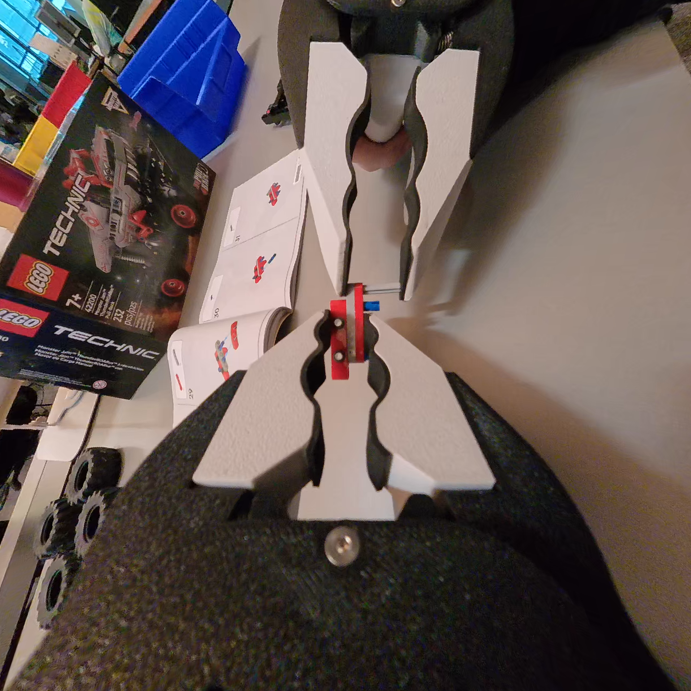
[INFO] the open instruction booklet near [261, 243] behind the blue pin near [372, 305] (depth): 15.2 centimetres
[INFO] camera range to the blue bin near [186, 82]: 52.6 centimetres
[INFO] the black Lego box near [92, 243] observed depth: 27.6 centimetres
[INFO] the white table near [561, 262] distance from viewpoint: 14.5 centimetres
